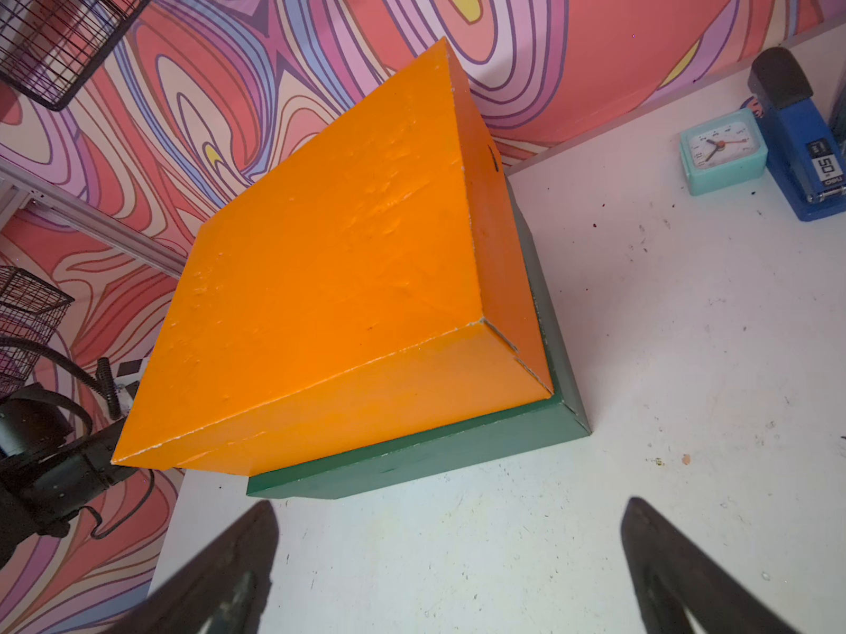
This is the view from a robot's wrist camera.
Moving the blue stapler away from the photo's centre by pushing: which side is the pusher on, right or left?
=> left
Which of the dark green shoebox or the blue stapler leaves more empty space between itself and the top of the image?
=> the dark green shoebox
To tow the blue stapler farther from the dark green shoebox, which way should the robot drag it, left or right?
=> right
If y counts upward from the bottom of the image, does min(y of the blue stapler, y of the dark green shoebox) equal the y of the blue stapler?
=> no
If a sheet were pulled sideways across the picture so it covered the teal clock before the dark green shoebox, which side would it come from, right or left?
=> right
